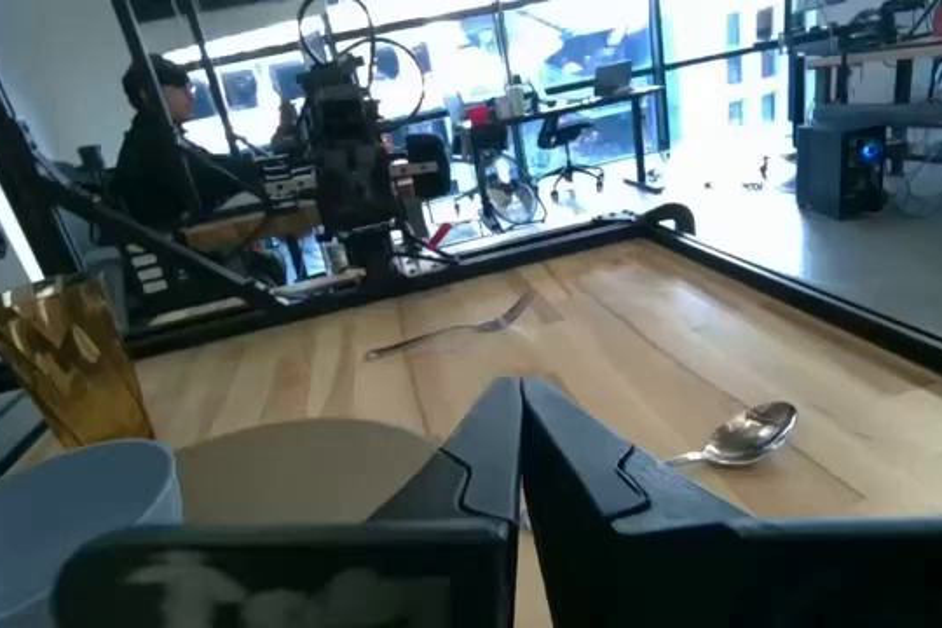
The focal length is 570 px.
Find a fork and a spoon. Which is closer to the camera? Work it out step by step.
Fork: pixel (491, 325), depth ≈ 61.1 cm
Spoon: pixel (750, 435), depth ≈ 33.8 cm
Compare the depths: 33.8 < 61.1
Closer to the camera: spoon
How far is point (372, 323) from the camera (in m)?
0.685
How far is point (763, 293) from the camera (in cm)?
55.2
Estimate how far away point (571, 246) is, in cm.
78.5
